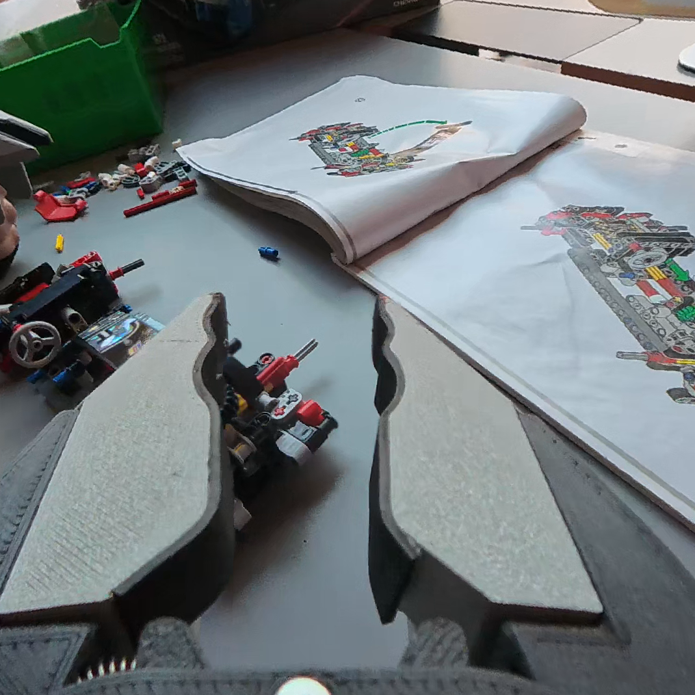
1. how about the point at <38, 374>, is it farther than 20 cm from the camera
yes
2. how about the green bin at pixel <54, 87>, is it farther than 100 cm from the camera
no
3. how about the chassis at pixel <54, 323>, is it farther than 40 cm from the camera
no
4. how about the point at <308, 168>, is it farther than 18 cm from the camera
yes
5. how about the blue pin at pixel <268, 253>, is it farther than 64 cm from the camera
no
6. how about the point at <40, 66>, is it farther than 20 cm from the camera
yes
